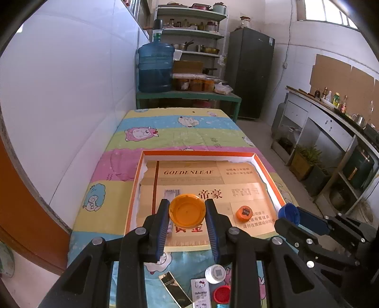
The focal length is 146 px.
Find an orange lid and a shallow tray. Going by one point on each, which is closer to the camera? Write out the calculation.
Orange lid: pixel (186, 210), depth ≈ 11.6 cm
Shallow tray: pixel (245, 181), depth ≈ 32.2 cm
Depths: 11.6 < 32.2
Closer to the camera: orange lid
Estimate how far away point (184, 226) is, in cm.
10.8
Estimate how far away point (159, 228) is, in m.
0.081
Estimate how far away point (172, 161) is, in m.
0.360
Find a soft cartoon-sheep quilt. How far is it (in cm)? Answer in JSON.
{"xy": [165, 132], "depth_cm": 48.2}
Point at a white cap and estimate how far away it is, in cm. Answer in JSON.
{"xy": [214, 273], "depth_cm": 15.8}
